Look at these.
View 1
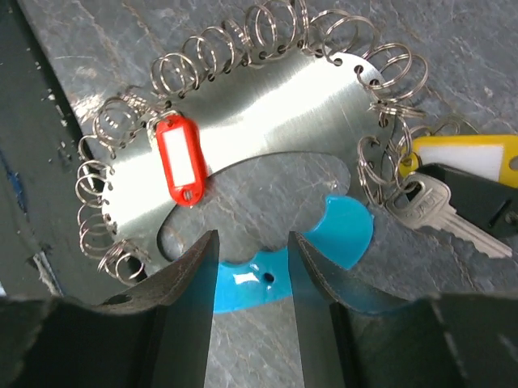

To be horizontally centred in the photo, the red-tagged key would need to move right.
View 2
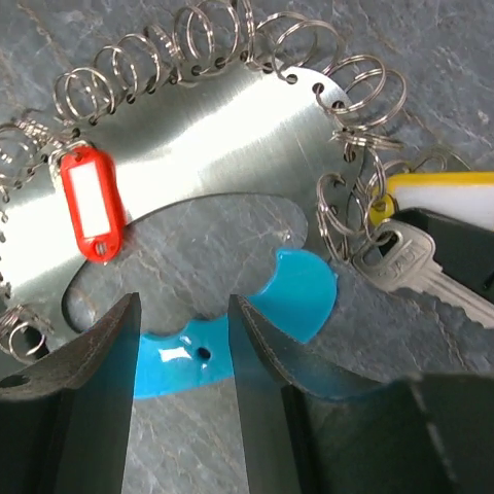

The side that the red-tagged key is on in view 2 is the left.
